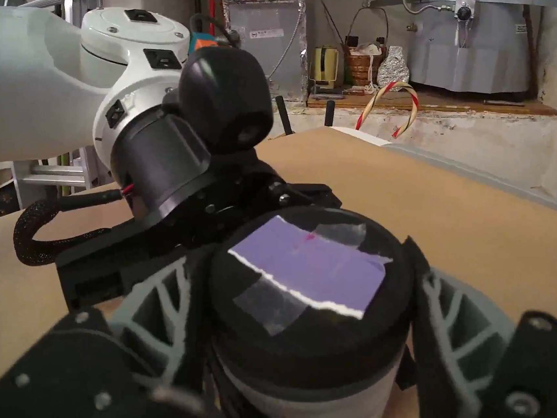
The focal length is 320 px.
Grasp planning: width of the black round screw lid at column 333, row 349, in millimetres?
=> 59 mm
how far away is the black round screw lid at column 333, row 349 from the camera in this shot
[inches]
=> 2.9 in
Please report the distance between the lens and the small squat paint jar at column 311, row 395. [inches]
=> 3.1 in
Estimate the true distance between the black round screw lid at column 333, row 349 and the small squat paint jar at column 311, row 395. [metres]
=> 0.017 m
